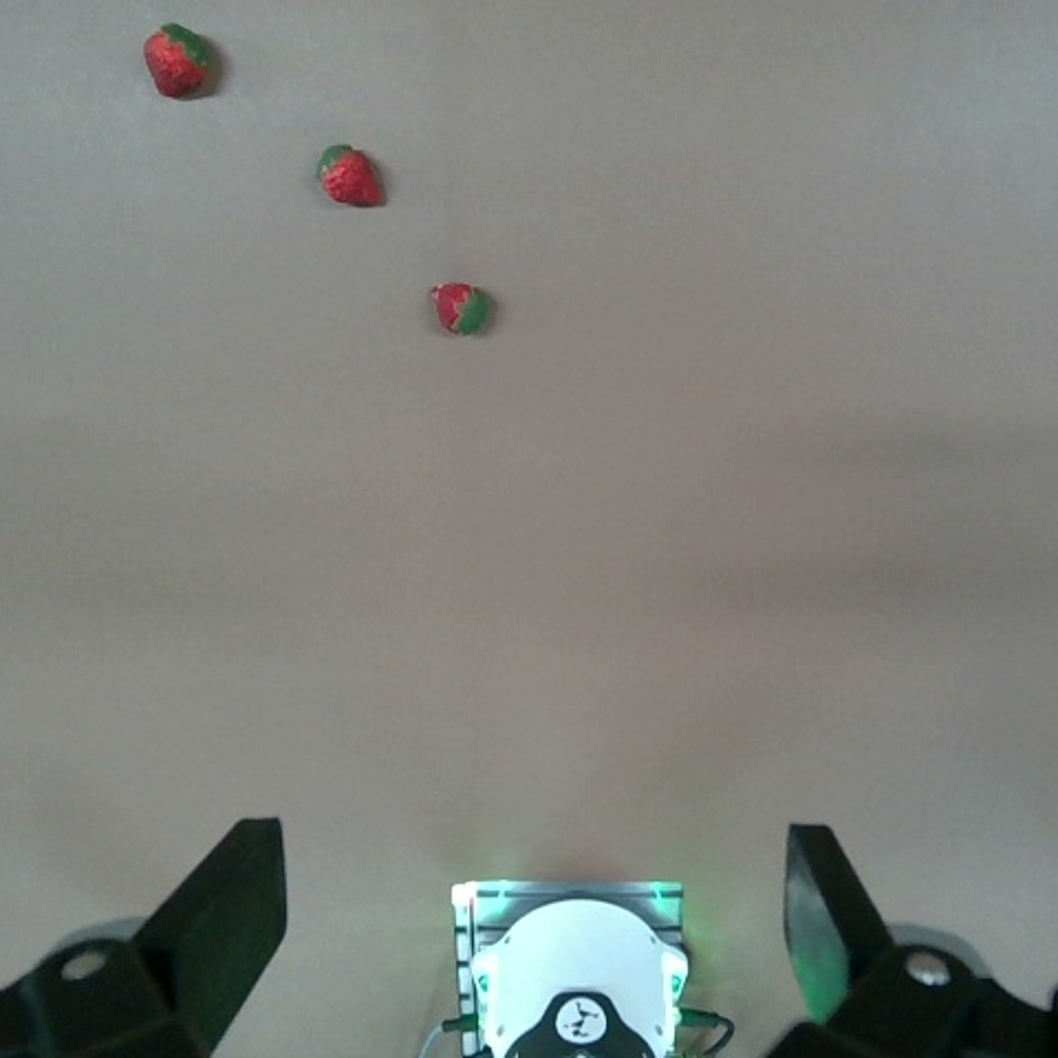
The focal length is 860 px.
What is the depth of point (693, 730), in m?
0.67
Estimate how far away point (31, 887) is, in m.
0.71
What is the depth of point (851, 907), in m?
0.12
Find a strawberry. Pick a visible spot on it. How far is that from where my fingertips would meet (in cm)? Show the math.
Where the fingertips would meet: at (544, 843), depth ≈ 16.4 cm
Strawberry: at (177, 54), depth ≈ 48.0 cm
Forward = object depth − fingertip depth = 48.0 − 16.4 = 31.6 cm
Right of the fingertips ≈ -23.0 cm
Down from the fingertips ≈ -33.2 cm
Distance = √(forward² + right² + down²) = √(31.6² + (-23.0)² + (-33.2)²) = 51.3 cm
